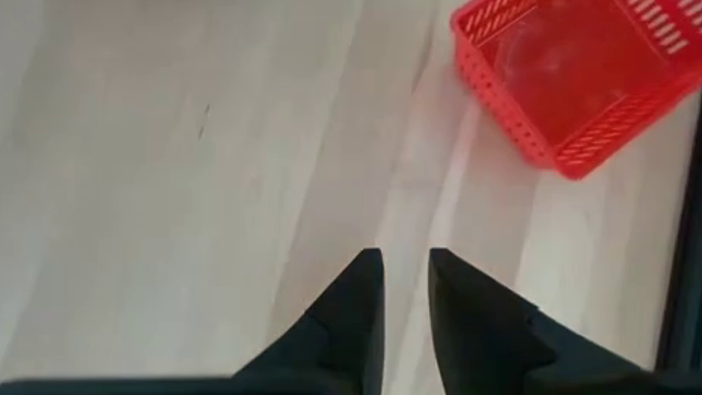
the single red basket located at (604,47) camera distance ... 12.6 inches
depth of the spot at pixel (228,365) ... 11.2 inches
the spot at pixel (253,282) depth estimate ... 11.5 inches
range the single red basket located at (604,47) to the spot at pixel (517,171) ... 4.2 inches
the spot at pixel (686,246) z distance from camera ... 12.0 inches
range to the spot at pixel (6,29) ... 12.0 inches
